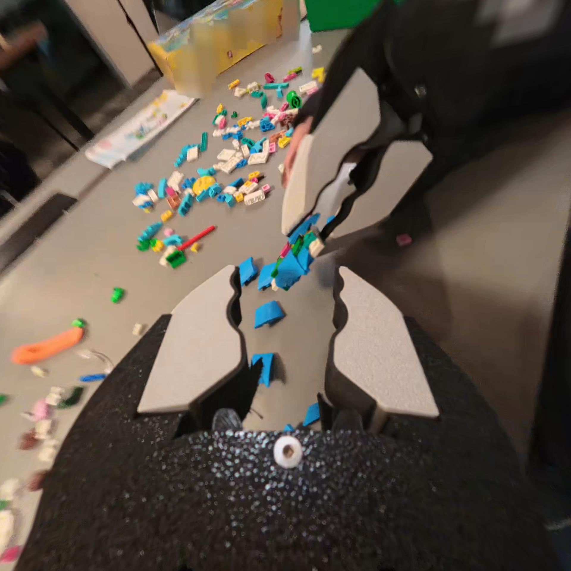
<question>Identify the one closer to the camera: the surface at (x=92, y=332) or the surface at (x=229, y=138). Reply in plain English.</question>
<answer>That would be the surface at (x=92, y=332).</answer>
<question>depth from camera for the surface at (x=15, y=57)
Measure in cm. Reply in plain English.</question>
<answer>106.7 centimeters, roughly.</answer>
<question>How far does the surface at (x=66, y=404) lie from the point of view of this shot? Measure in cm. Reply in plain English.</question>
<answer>Depth: 20.4 centimeters.</answer>
